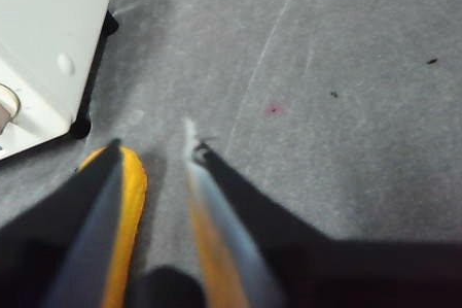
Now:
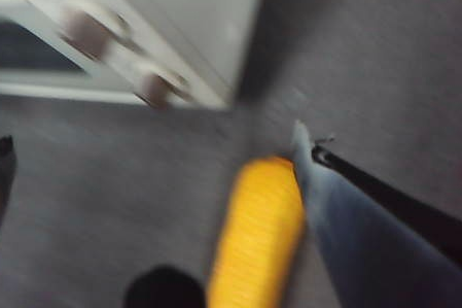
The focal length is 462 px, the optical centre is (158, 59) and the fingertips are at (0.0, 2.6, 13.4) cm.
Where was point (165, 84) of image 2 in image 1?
[0, 108]
